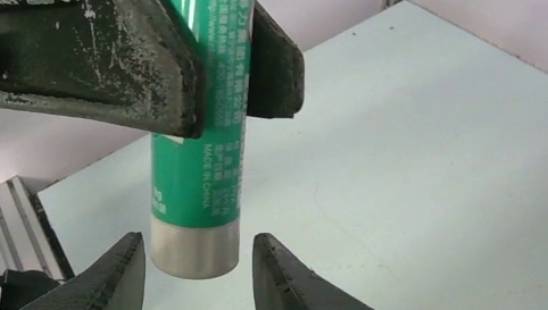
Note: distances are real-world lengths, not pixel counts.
- How far is the spot at pixel (28, 40) away from the spot at pixel (459, 0)?
- 85.3 cm.
- is the spot at pixel (28, 40) further away than 6 cm from cam
- Yes.
- What's the distance from my viewpoint to the spot at pixel (110, 36)?
- 8.9 cm.
- the depth at the spot at pixel (197, 150)?
- 9.2 cm.
